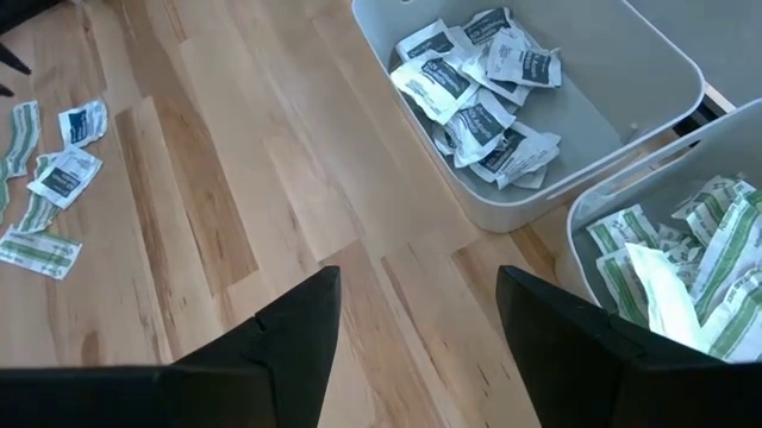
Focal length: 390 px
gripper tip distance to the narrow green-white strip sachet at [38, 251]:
41 cm
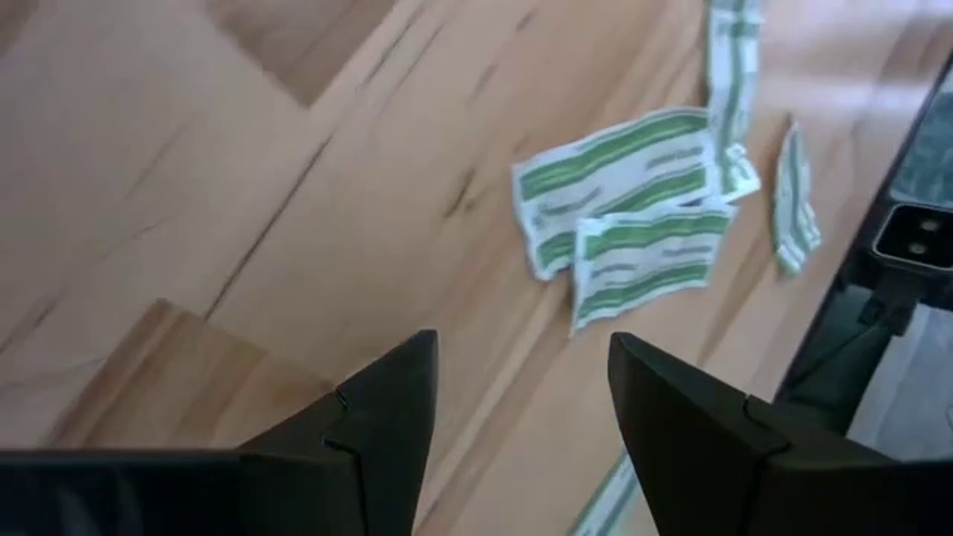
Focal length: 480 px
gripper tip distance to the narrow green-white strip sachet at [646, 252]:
6 cm
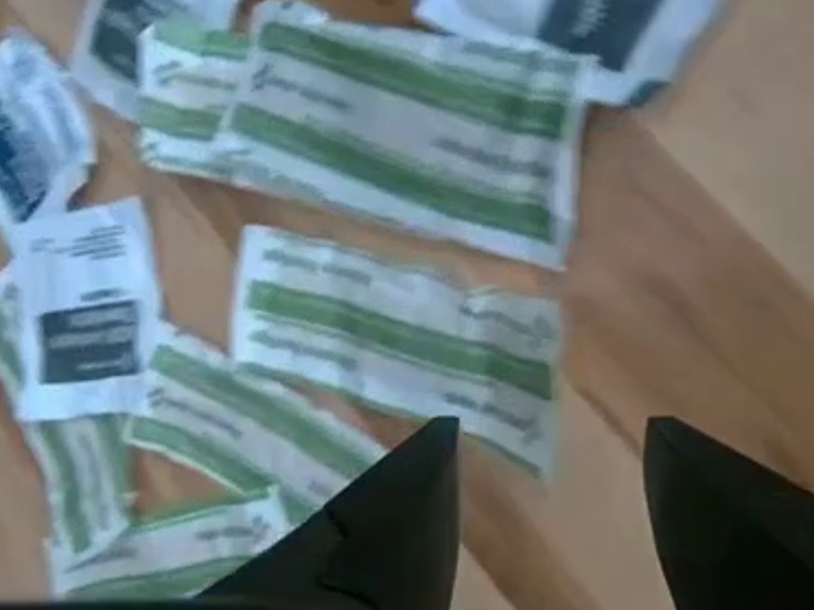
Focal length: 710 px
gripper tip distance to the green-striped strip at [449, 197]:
6 cm
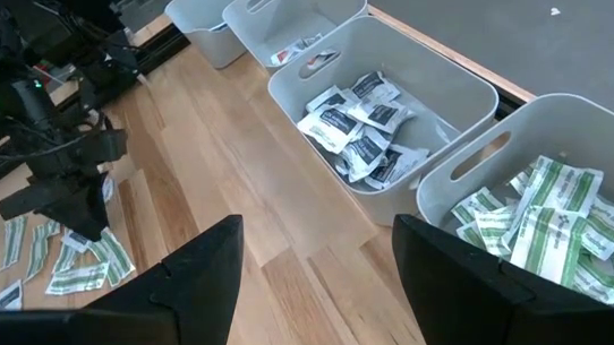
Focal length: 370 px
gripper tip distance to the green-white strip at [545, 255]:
21 cm
